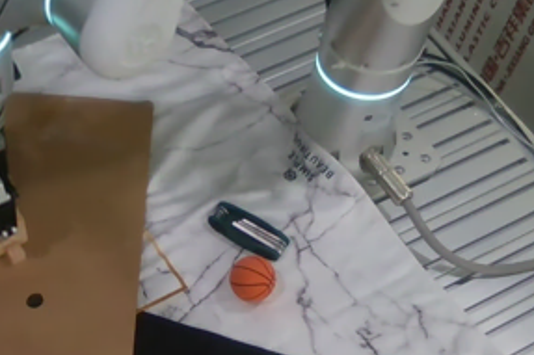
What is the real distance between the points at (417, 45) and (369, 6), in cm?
9.5
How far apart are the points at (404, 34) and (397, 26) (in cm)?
1.9
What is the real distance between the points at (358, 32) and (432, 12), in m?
0.08
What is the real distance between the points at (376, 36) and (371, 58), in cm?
3.5
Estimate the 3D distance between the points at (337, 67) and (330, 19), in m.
0.06
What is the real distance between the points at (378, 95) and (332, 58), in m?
0.08
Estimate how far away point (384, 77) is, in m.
1.05
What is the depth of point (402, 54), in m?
1.02
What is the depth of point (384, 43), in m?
1.00
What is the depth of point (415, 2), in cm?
94.1
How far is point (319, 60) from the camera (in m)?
1.10
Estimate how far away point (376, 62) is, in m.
1.03
